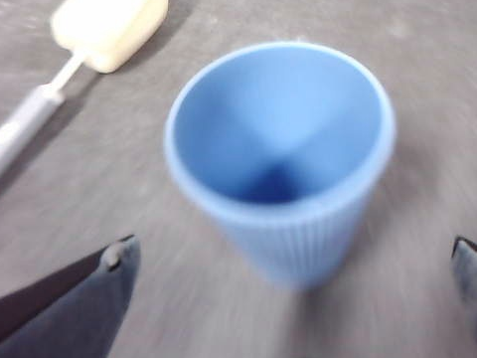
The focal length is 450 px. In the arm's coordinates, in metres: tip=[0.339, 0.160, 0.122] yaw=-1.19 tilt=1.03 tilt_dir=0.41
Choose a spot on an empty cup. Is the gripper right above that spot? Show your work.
Empty cup: at (281, 157)
Where the gripper would land: (303, 349)
Error right in the image ≈ -0.009 m
Error up in the image ≈ 0.074 m
Image right, in the arm's axes = (cos(yaw), sin(yaw)) = (cos(-1.19), sin(-1.19)) = (0.372, -0.928)
Image up, in the arm's axes = (-sin(yaw), cos(yaw)) = (0.928, 0.372)
Move = error right × image right + error up × image up = -0.009 × (0.372, -0.928) + 0.074 × (0.928, 0.372) = (0.065, 0.036) m
Target = tip + move = (0.339, 0.160) + (0.065, 0.036) = (0.404, 0.196) m
Length of the move = √(0.065² + 0.036²) = 0.074 m
Lined up (within 0.02 m)? 0.074 ≥ 0.02, so no
